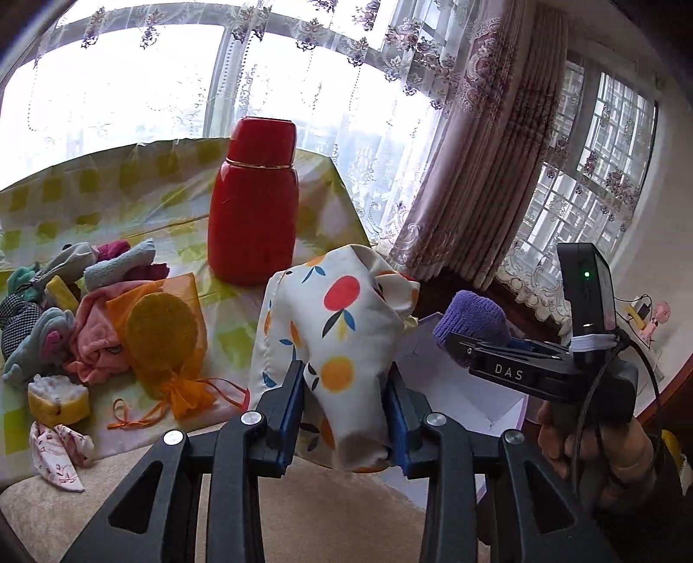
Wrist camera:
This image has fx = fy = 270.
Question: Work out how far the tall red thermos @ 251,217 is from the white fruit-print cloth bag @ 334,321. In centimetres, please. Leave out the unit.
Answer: 25.7

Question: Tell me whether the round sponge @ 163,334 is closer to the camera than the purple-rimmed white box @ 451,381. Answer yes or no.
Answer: yes

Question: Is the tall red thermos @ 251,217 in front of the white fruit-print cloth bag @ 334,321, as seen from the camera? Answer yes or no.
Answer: no

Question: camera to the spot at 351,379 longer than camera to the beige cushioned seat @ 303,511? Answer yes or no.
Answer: no

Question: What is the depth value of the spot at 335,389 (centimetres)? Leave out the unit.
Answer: 9.2

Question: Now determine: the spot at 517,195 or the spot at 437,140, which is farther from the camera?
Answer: spot at 517,195

